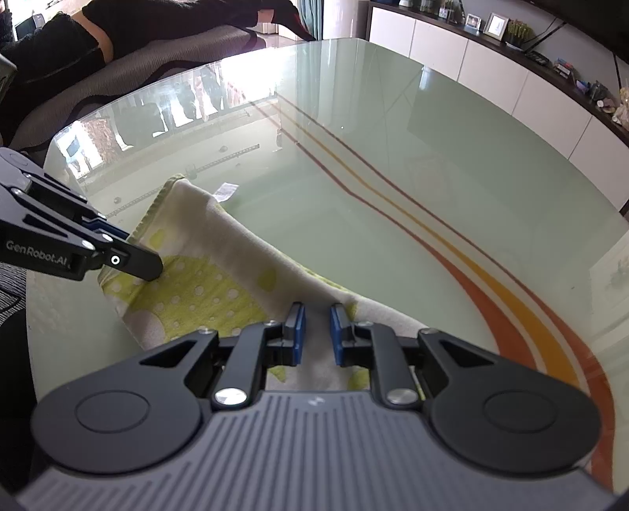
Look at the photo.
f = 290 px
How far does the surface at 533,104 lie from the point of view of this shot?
103.1 cm
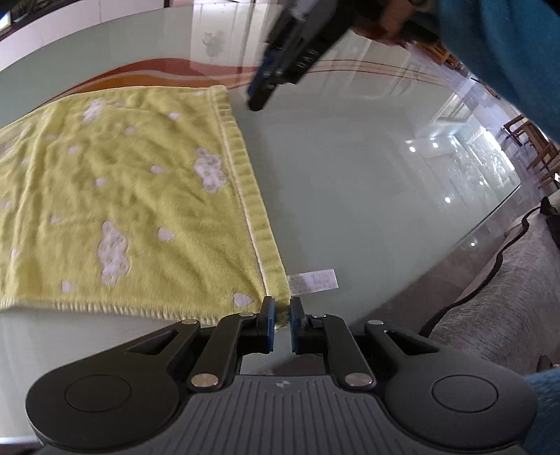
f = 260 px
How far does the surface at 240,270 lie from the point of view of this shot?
16.6 cm
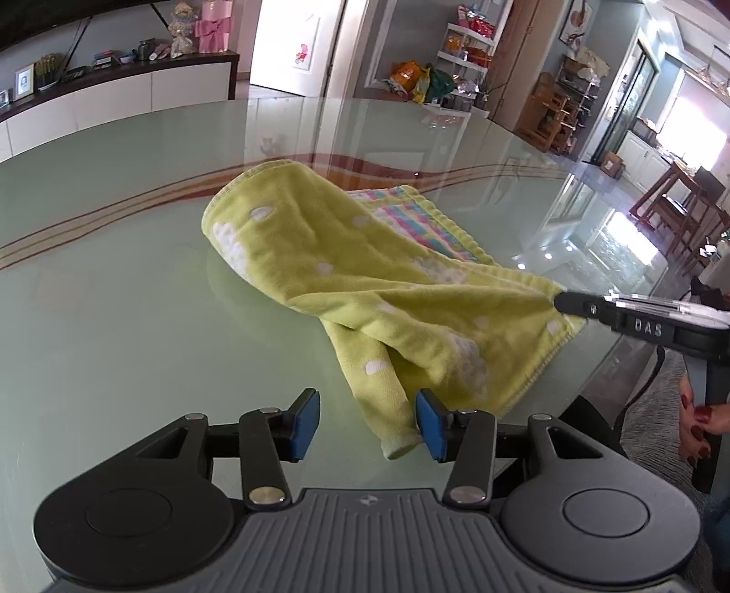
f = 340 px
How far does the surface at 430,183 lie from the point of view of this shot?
37.6 cm
